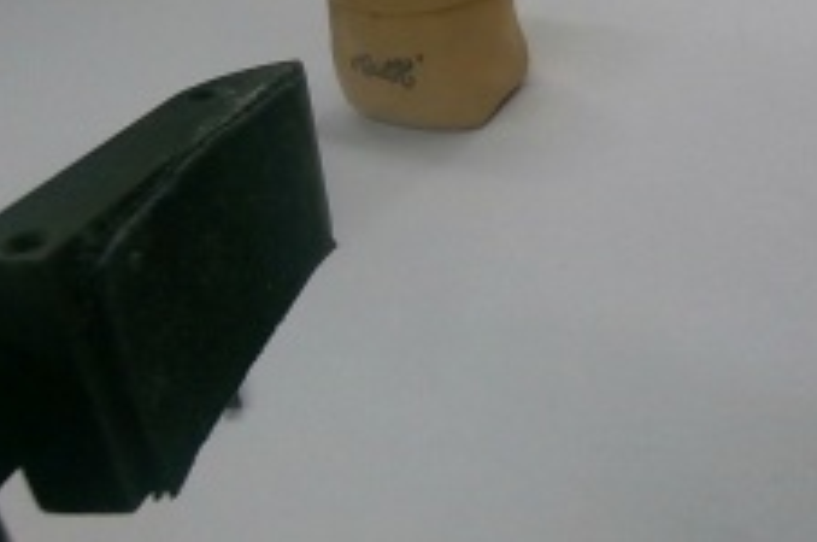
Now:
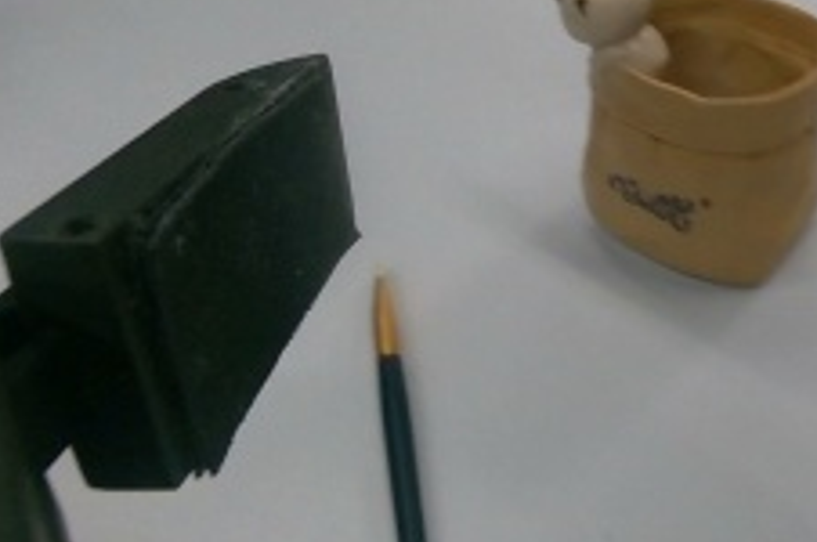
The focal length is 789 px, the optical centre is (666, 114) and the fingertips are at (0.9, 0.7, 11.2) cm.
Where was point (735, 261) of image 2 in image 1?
[455, 105]
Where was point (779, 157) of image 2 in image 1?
[466, 12]
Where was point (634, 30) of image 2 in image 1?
out of view
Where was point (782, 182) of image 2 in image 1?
[475, 35]
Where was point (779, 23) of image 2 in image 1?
out of view
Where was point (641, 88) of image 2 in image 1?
out of view
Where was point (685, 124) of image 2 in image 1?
out of view
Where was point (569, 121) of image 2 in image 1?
[321, 34]
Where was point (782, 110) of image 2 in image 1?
out of view
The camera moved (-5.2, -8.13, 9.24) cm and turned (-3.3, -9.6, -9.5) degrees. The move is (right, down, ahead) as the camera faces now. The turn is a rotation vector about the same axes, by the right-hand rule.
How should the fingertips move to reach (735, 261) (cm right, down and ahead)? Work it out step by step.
In image 1: (455, 105)
Lens distortion: small
Corrected for the turn = (455, 105) rotated by (3.3, 9.6, 9.5) degrees = (599, 37)
Shift in y = 37 - 261 = -224 px
Pixels from centre = 37 - 114 = -77 px
Depth = (focal length × move down - pixels from centre × move ahead) / shift = (789 × (-8.13) - (-77) × 9.24) / (-224) = (-6414.57 - (-711.48)) / (-224) = -5703.09 / (-224) = 25.5 cm
Right of the camera = (x - centre x) × depth / focal length = (735 - 666) × 25.5 / 789 = 2.2 cm
Down from the camera = (y - centre y) × depth / focal length = (261 - 114) × 25.5 / 789 = 4.8 cm
From the fingertips = (right, down, depth) - fingertips = (2.2, 4.8, 25.5) - (0.9, 0.7, 11.2) = (1.3, 4.1, 14.3) cm
Is that point where the fingertips would close? no
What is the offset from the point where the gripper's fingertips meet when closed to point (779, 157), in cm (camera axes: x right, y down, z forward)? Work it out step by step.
In image 1: (466, 12)
Lens distortion: small
Corrected for the turn = (466, 12) rotated by (3.3, 9.6, 9.5) degrees = (623, -52)
Shift in y = -52 - 157 = -209 px
Pixels from centre = -52 - 114 = -166 px
Depth = (focal length × move down - pixels from centre × move ahead) / shift = (789 × (-8.13) - (-166) × 9.24) / (-209) = (-6414.57 - (-1533.84)) / (-209) = -4880.73 / (-209) = 23.4 cm
Right of the camera = (x - centre x) × depth / focal length = (779 - 666) × 23.4 / 789 = 3.4 cm
Down from the camera = (y - centre y) × depth / focal length = (157 - 114) × 23.4 / 789 = 1.3 cm
From the fingertips = (right, down, depth) - fingertips = (3.4, 1.3, 23.4) - (0.9, 0.7, 11.2) = (2.5, 0.6, 12.2) cm
Is that point where the fingertips would close? no
